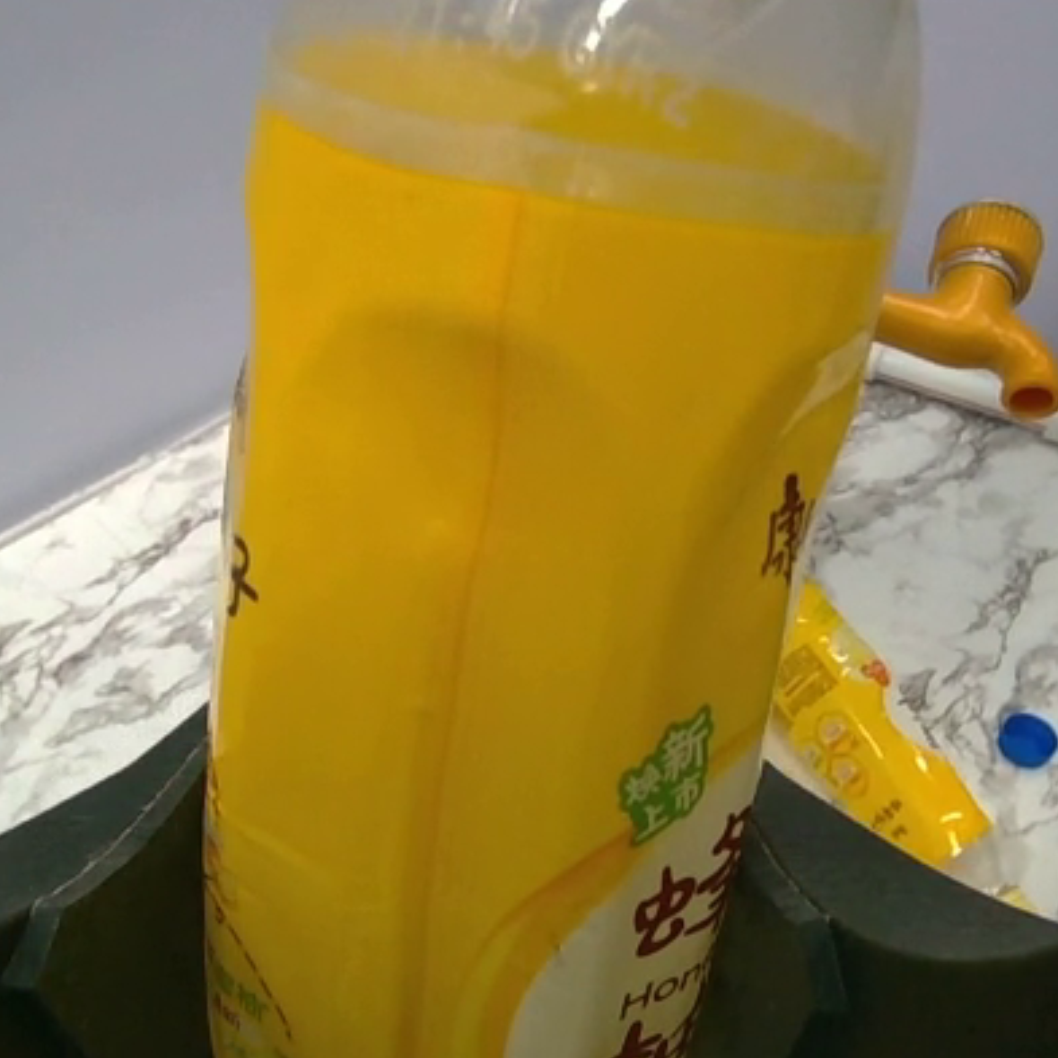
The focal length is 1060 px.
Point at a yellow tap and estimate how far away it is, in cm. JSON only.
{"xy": [967, 327], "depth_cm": 36.9}
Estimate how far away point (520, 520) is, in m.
0.07
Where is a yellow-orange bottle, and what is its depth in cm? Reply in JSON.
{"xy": [577, 160], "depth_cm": 6.0}
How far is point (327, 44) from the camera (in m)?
0.07
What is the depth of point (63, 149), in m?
0.62
